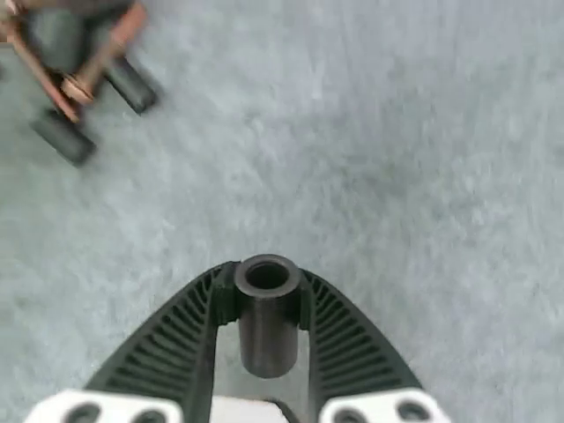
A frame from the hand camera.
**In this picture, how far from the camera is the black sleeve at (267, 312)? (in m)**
Roughly 0.119m.

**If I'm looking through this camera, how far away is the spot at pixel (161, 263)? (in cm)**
Roughly 25.4cm.

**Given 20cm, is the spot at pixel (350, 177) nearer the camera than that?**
No.

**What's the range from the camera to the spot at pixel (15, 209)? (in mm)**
Roughly 250mm.

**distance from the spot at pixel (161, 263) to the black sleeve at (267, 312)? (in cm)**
Roughly 15.5cm.

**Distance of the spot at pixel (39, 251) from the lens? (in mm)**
Roughly 249mm.

